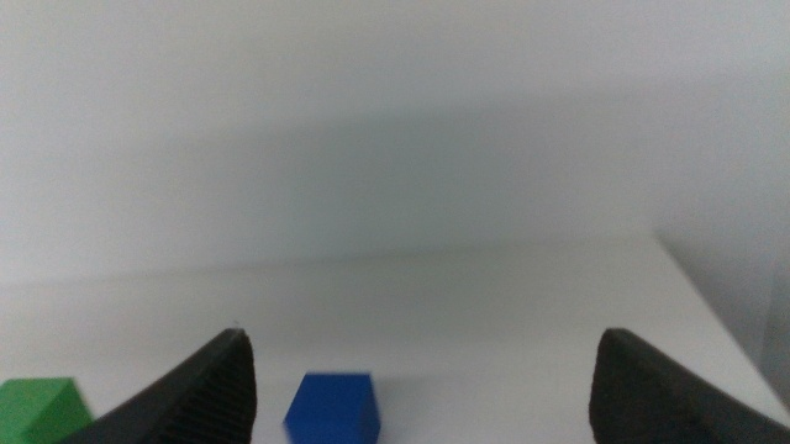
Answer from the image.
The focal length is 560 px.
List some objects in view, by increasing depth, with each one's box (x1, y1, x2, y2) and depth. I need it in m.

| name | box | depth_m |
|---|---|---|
| green cube | [0, 377, 93, 444] | 0.333 |
| blue cube | [284, 372, 380, 444] | 0.371 |

